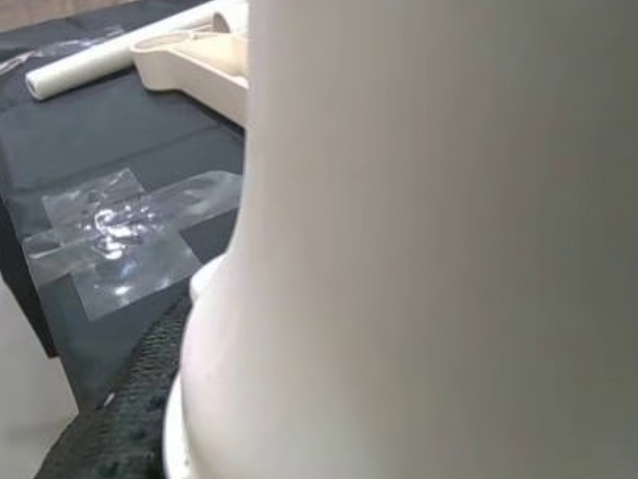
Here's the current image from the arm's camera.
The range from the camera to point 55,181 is 42.4 cm.
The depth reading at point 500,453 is 6.3 cm.
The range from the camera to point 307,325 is 7.3 cm.
